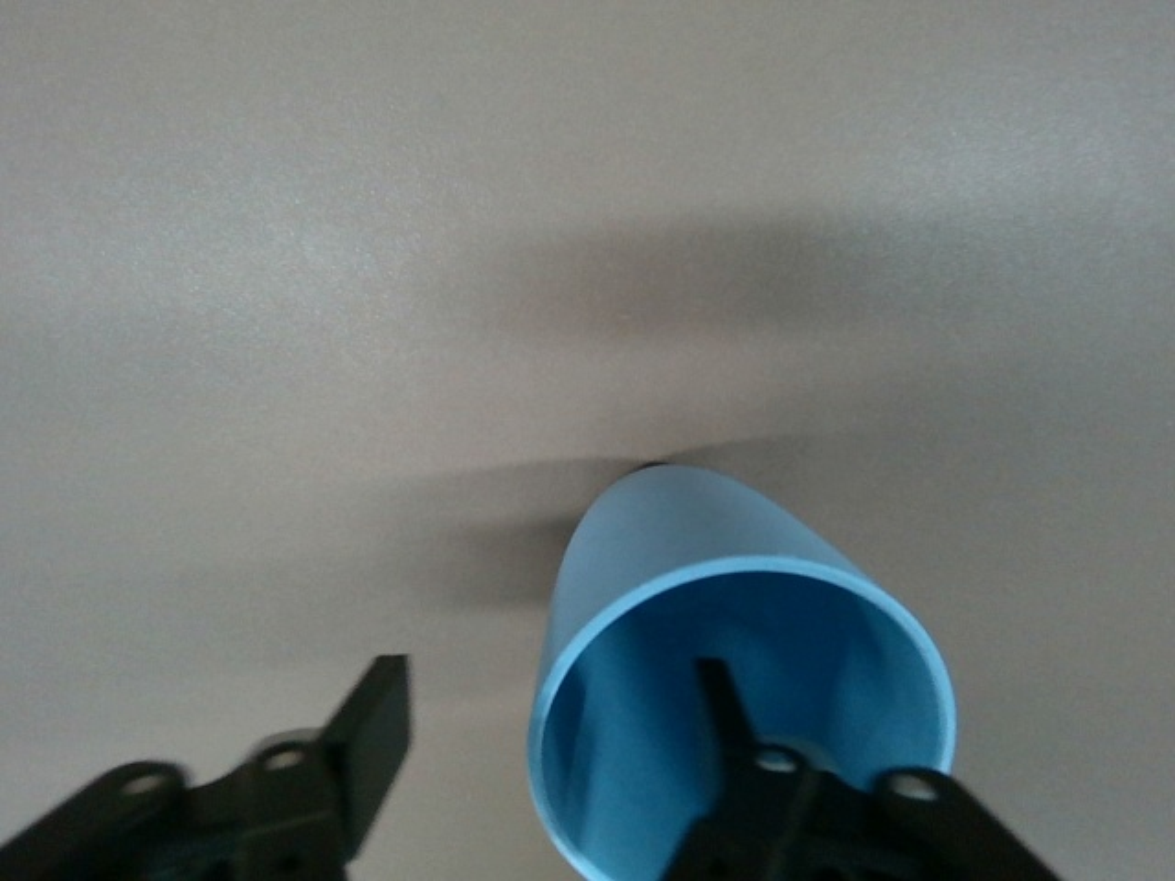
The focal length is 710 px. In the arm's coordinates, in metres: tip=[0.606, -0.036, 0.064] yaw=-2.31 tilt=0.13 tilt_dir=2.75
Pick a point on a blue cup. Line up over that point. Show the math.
Blue cup: pixel (687, 568)
Where the gripper would land: (548, 717)
Error right in the picture ≈ 0.026 m
Error up in the picture ≈ 0.050 m
Picture right, in the arm's axes = (cos(yaw), sin(yaw)) = (cos(-2.31), sin(-2.31)) = (-0.674, -0.739)
Picture up, in the arm's axes = (-sin(yaw), cos(yaw)) = (0.739, -0.674)
Move = error right × picture right + error up × picture up = 0.026 × (-0.674, -0.739) + 0.050 × (0.739, -0.674) = (0.019, -0.053) m
Goal = tip + move = (0.606, -0.036) + (0.019, -0.053) = (0.625, -0.089) m
Distance to move = √(0.019² + (-0.053)²) = 0.056 m
Lined up before moving (within 0.02 m)? 0.056 ≥ 0.02, so no
